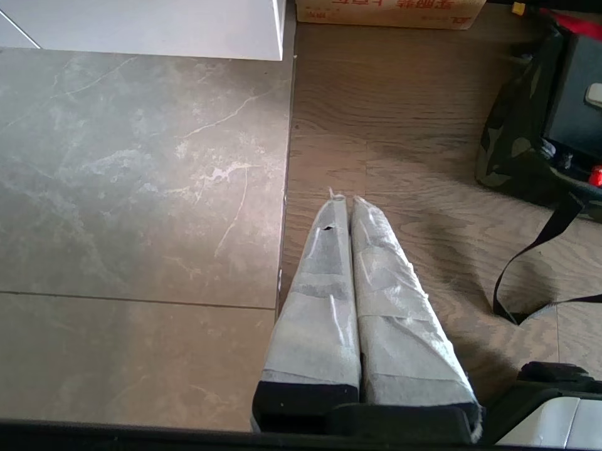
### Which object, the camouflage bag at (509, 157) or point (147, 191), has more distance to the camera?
point (147, 191)

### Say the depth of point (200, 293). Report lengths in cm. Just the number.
63.9

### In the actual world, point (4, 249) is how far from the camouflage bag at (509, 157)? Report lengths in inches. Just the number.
31.1

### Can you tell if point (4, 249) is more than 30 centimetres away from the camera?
yes

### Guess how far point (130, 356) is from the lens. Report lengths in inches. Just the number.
24.5

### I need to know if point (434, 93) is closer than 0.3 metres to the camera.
no

